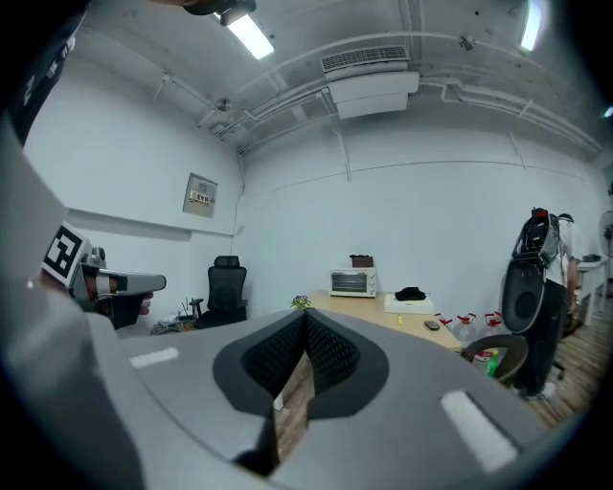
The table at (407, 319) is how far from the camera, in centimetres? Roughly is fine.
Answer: about 68 cm
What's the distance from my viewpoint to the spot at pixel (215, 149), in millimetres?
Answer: about 1833 mm
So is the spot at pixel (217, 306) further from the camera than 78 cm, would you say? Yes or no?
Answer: yes
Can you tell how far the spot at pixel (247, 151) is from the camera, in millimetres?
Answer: about 2305 mm
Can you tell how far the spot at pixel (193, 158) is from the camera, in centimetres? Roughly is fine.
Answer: about 154 cm
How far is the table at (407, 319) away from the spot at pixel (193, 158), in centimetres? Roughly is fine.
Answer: about 280 cm
